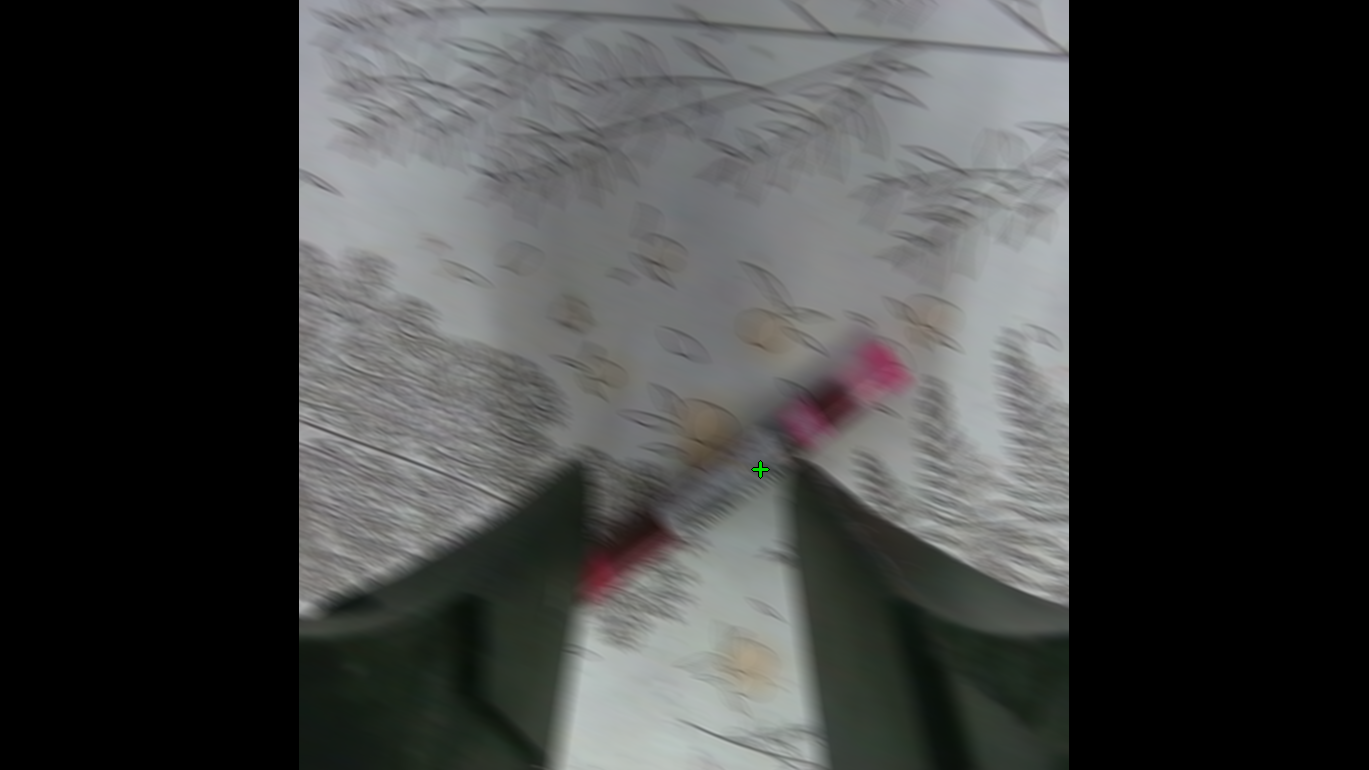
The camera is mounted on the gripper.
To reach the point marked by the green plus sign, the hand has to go right.
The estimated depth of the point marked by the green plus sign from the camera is 149 millimetres.
